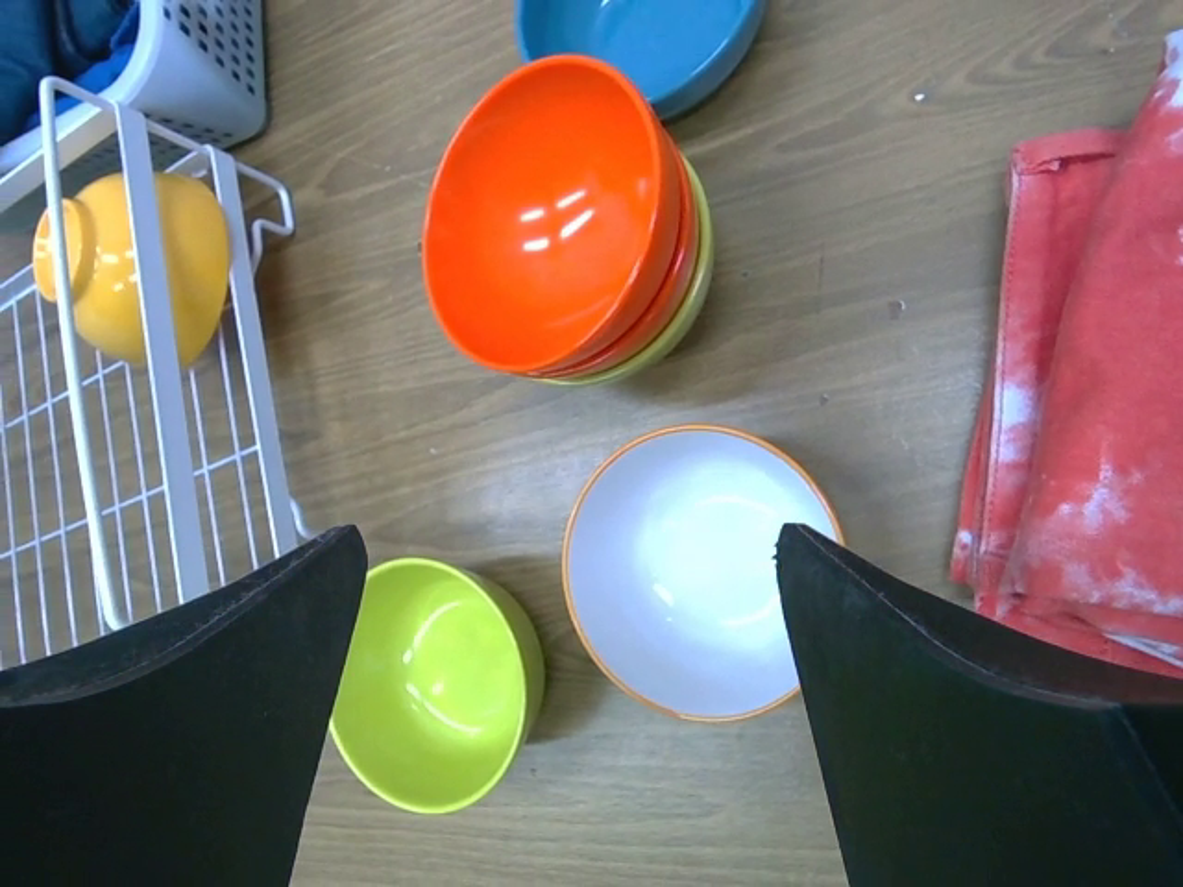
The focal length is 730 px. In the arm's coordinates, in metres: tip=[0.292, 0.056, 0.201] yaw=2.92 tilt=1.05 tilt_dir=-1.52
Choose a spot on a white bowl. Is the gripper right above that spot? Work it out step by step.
White bowl: pixel (675, 525)
Spot straight below the gripper: (760, 534)
Gap right in the image ≈ -0.037 m
Gap up in the image ≈ 0.004 m
Image right, in the arm's axes = (cos(yaw), sin(yaw)) = (cos(2.92), sin(2.92)) = (-0.976, 0.220)
Image up, in the arm's axes = (-sin(yaw), cos(yaw)) = (-0.220, -0.976)
Move = gap right × image right + gap up × image up = -0.037 × (-0.976, 0.220) + 0.004 × (-0.220, -0.976) = (0.035, -0.012) m
Goal = tip + move = (0.292, 0.056) + (0.035, -0.012) = (0.327, 0.044) m
Distance to move = √(0.035² + (-0.012)²) = 0.037 m
Lined up (within 0.02 m)? 0.037 ≥ 0.02, so no
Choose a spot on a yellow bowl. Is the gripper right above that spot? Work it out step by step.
Yellow bowl: pixel (668, 340)
Spot straight below the gripper: (760, 534)
Gap right in the image ≈ -0.023 m
Gap up in the image ≈ 0.076 m
Image right, in the arm's axes = (cos(yaw), sin(yaw)) = (cos(2.92), sin(2.92)) = (-0.976, 0.220)
Image up, in the arm's axes = (-sin(yaw), cos(yaw)) = (-0.220, -0.976)
Move = gap right × image right + gap up × image up = -0.023 × (-0.976, 0.220) + 0.076 × (-0.220, -0.976) = (0.006, -0.079) m
Goal = tip + move = (0.292, 0.056) + (0.006, -0.079) = (0.298, -0.023) m
Distance to move = √(0.006² + (-0.079)²) = 0.079 m
Lined up (within 0.02 m)? 0.079 ≥ 0.02, so no
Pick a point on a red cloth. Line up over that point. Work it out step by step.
Red cloth: pixel (1069, 527)
Spot straight below the gripper: (760, 534)
Gap right in the image ≈ 0.105 m
Gap up in the image ≈ 0.002 m
Image right, in the arm's axes = (cos(yaw), sin(yaw)) = (cos(2.92), sin(2.92)) = (-0.976, 0.220)
Image up, in the arm's axes = (-sin(yaw), cos(yaw)) = (-0.220, -0.976)
Move = gap right × image right + gap up × image up = 0.105 × (-0.976, 0.220) + 0.002 × (-0.220, -0.976) = (-0.103, 0.021) m
Goal = tip + move = (0.292, 0.056) + (-0.103, 0.021) = (0.189, 0.077) m
Distance to move = √((-0.103)² + 0.021²) = 0.105 m
Lined up before the move (within 0.02 m)? 0.105 ≥ 0.02, so no
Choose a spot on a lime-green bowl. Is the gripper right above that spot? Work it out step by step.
Lime-green bowl: pixel (440, 682)
Spot straight below the gripper: (760, 534)
Gap right in the image ≈ -0.167 m
Gap up in the image ≈ -0.076 m
Image right, in the arm's axes = (cos(yaw), sin(yaw)) = (cos(2.92), sin(2.92)) = (-0.976, 0.220)
Image up, in the arm's axes = (-sin(yaw), cos(yaw)) = (-0.220, -0.976)
Move = gap right × image right + gap up × image up = -0.167 × (-0.976, 0.220) + (-0.076) × (-0.220, -0.976) = (0.180, 0.037) m
Goal = tip + move = (0.292, 0.056) + (0.180, 0.037) = (0.472, 0.093) m
Distance to move = √(0.180² + 0.037²) = 0.184 m
Lined up (within 0.02 m)? 0.184 ≥ 0.02, so no
